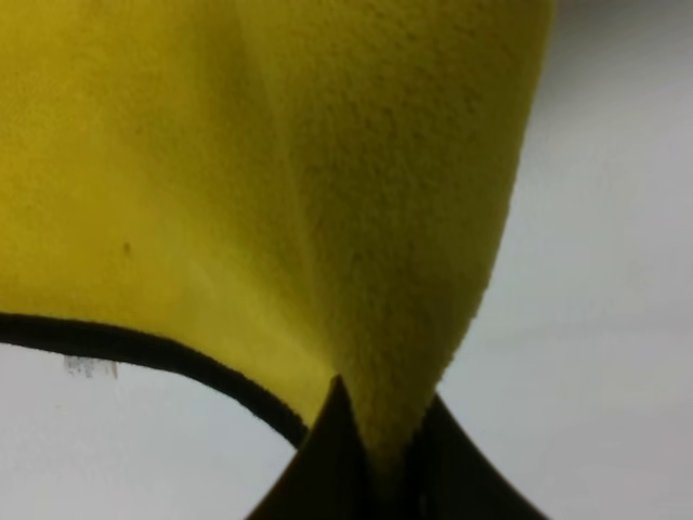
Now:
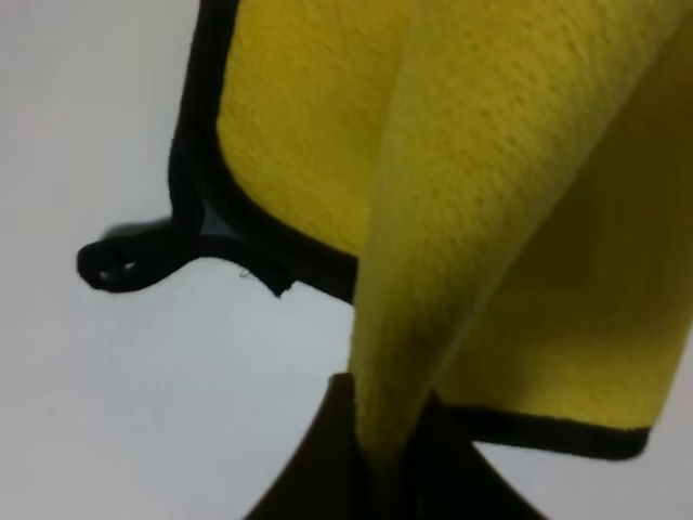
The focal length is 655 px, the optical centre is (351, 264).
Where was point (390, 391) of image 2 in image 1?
moved
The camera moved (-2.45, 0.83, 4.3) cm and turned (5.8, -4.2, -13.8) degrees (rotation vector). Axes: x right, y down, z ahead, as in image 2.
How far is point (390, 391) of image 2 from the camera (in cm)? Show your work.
Match in image 1: it moved, so can't triangulate
Depth ~ 10.5 cm
